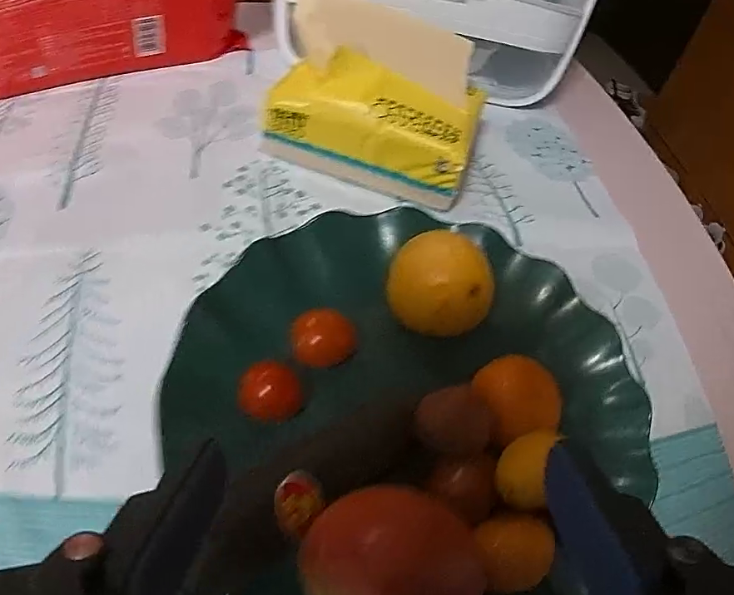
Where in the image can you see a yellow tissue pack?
(374, 128)

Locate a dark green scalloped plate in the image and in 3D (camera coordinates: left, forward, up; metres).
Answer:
(599, 331), at (-0.131, 0.269, -0.019)

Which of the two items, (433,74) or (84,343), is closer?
(84,343)

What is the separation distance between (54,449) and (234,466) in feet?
0.30

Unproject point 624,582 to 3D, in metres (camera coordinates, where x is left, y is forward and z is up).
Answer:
(-0.042, 0.066, -0.046)

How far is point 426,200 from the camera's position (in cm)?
32.7

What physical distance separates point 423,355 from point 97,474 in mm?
173

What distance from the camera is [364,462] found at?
0.20m

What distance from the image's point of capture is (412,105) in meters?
0.31

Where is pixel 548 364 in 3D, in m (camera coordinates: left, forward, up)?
(-0.101, 0.272, -0.037)

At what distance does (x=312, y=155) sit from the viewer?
330mm

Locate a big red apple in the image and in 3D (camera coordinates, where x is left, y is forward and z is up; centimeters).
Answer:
(391,568), at (-0.7, 14.5, -8.5)

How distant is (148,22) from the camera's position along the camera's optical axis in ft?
1.13

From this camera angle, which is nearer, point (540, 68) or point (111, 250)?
point (111, 250)

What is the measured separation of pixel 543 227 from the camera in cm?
34.7

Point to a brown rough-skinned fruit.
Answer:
(453, 419)

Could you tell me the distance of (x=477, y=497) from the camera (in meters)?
0.19

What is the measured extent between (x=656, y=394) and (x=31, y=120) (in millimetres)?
502

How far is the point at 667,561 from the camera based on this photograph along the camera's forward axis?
0.07m

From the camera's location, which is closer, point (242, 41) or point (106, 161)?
point (106, 161)

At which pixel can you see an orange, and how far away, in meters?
(518, 398), 0.217 meters

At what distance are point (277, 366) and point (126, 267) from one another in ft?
0.39
